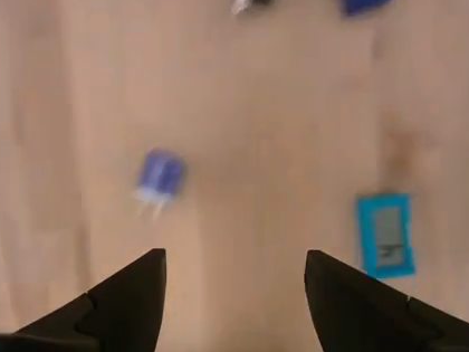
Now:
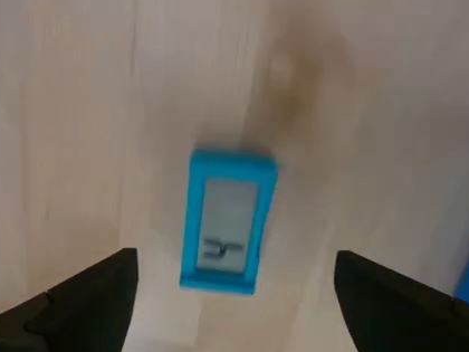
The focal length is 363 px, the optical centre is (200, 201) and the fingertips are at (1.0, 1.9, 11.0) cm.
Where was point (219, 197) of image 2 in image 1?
[380, 221]
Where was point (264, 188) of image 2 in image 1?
[404, 208]
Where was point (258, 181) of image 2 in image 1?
[398, 207]
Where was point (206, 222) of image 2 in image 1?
[377, 237]
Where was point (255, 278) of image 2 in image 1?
[413, 263]
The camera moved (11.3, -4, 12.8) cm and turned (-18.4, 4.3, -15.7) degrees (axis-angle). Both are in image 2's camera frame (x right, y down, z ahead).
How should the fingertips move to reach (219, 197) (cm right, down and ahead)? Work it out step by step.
Match in image 1: (380, 221)
Lens distortion: small
Corrected for the turn = (380, 221) rotated by (18.4, -4.3, 15.7) degrees = (353, 149)
Disparity in x = 353 − 219 = 134 px
Pixels from centre = 353 − 200 = 153 px
Depth = (focal length × move right − pixels from centre × move ahead) / disparity = (363 × 11.3 − 153 × 12.8) / 134 = (4101.9 − 1958.4) / 134 = 2143.5 / 134 = 16.0 cm
Right of the camera = (x − centre x) × depth / focal length = (219 − 200) × 16.0 / 363 = 0.8 cm
Down from the camera = (y − centre y) × depth / focal length = (197 − 201) × 16.0 / 363 = -0.2 cm
Offset = (right, down, depth) − fingertips = (0.8, -0.2, 16.0) − (1.0, 1.9, 11.0) = (-0.2, -2.1, 5.0) cm
Is that point where the fingertips would close? no
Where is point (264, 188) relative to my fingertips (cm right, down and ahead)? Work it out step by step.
Match in image 1: (404, 208)
Lens distortion: small
Corrected for the turn = (404, 208) rotated by (18.4, -4.3, 15.7) degrees = (380, 143)
Disparity in x = 380 − 264 = 116 px
Pixels from centre = 380 − 200 = 180 px
Depth = (focal length × move right − pixels from centre × move ahead) / disparity = (363 × 11.3 − 180 × 12.8) / 116 = (4101.9 − 2304) / 116 = 1797.9 / 116 = 15.5 cm
Right of the camera = (x − centre x) × depth / focal length = (264 − 200) × 15.5 / 363 = 2.7 cm
Down from the camera = (y − centre y) × depth / focal length = (188 − 201) × 15.5 / 363 = -0.6 cm
Offset = (right, down, depth) − fingertips = (2.7, -0.6, 15.5) − (1.0, 1.9, 11.0) = (1.7, -2.5, 4.5) cm
Is that point where the fingertips would close? no
